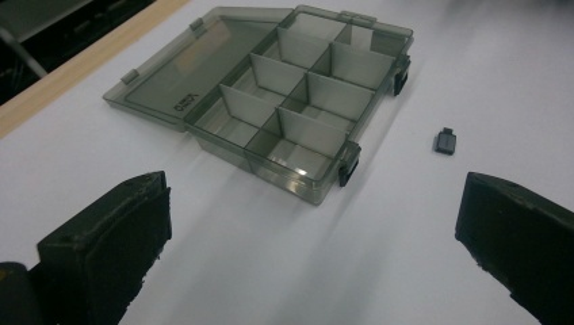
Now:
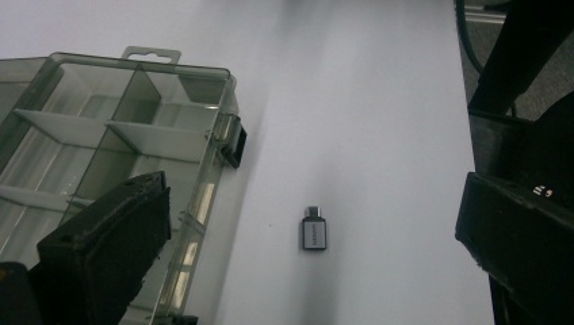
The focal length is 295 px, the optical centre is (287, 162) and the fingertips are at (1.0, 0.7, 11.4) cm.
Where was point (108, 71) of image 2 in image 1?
[328, 22]
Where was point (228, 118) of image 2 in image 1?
[405, 59]
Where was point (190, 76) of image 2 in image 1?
[381, 32]
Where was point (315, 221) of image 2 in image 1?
[449, 135]
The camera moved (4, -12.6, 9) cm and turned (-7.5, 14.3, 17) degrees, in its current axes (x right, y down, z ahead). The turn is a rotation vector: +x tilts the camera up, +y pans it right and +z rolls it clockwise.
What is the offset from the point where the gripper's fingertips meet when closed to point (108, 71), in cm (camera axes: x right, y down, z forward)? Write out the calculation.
In image 1: (328, 22)
Lens distortion: small
Corrected for the turn = (328, 22) rotated by (7.5, -14.3, -17) degrees = (202, -26)
Parallax in y = -26 − 71 = -97 px
Pixels from centre = -26 − 162 = -188 px
Depth = (focal length × move down − pixels from centre × move ahead) ÷ parallax = (295 × (-12.6) − (-188) × 9) ÷ (-97) = (-3717 − (-1692)) ÷ (-97) = -2025 ÷ (-97) = 20.9 cm
Right of the camera ≈ -12.8 cm
Down from the camera ≈ -6.6 cm
Offset = (right, down, depth) − fingertips = (-12.8, -6.6, 20.9) − (1.0, 0.7, 11.4) = (-13.8, -7.3, 9.5) cm
Would the fingertips close on that exact spot? no
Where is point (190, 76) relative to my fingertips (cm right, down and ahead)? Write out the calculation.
In image 1: (381, 32)
Lens distortion: small
Corrected for the turn = (381, 32) rotated by (7.5, -14.3, -17) degrees = (260, -24)
Parallax in y = -24 − 76 = -100 px
Pixels from centre = -24 − 162 = -186 px
Depth = (focal length × move down − pixels from centre × move ahead) ÷ parallax = (295 × (-12.6) − (-186) × 9) ÷ (-100) = (-3717 − (-1674)) ÷ (-100) = -2043 ÷ (-100) = 20.4 cm
Right of the camera = (x − centre x) × depth ÷ focal length = (190 − 287) × 20.4 ÷ 295 = -6.7 cm
Down from the camera = (y − centre y) × depth ÷ focal length = (76 − 162) × 20.4 ÷ 295 = -5.9 cm
Offset = (right, down, depth) − fingertips = (-6.7, -5.9, 20.4) − (1.0, 0.7, 11.4) = (-7.7, -6.6, 9.0) cm
Would the fingertips close on that exact spot? no
